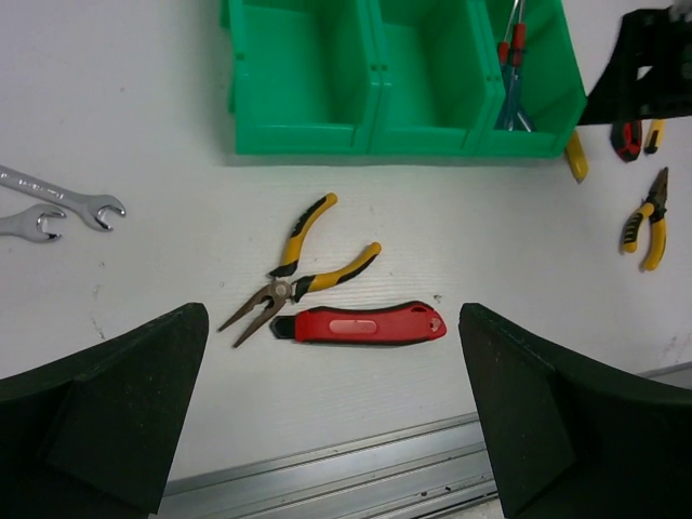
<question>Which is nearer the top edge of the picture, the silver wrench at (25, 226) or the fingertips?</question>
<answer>the silver wrench at (25, 226)</answer>
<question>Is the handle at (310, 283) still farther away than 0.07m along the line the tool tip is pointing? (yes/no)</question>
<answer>yes</answer>
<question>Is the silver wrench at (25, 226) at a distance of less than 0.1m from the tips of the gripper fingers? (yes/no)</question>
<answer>no</answer>
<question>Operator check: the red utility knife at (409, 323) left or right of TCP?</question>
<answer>right</answer>
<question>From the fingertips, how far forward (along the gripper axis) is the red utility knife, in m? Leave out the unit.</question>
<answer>0.118</answer>
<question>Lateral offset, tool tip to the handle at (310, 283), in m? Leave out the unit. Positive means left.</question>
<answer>0.027</answer>
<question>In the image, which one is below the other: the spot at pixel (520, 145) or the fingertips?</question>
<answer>the fingertips</answer>
